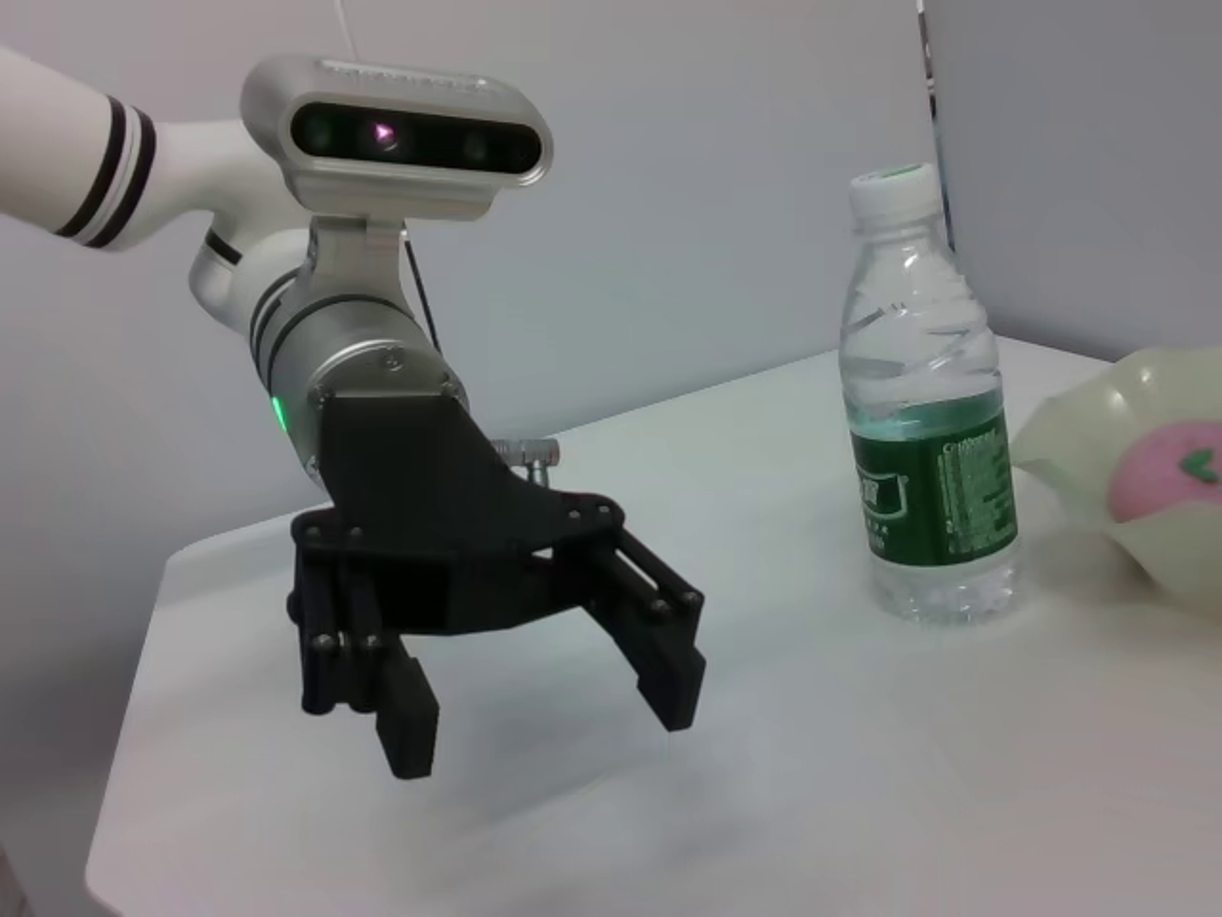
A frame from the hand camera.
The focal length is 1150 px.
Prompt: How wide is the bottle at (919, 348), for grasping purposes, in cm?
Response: 5.7 cm.

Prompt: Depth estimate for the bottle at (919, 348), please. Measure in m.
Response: 0.429 m.

